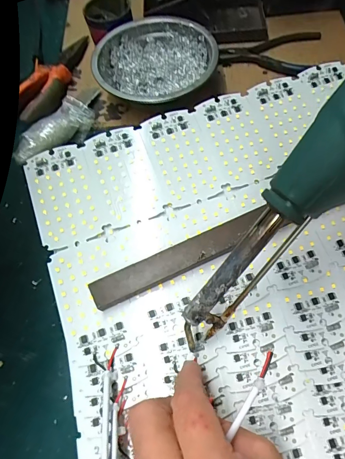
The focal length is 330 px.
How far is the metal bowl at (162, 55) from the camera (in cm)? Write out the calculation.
Edge pixels: (91, 60), (218, 60)
Physical size: about 13.6 cm
Apparent size = 218 - 91 = 127 px
Distance = focal length * physical size / apparent size = 330 * 13.6 / 127 = 35.3 cm
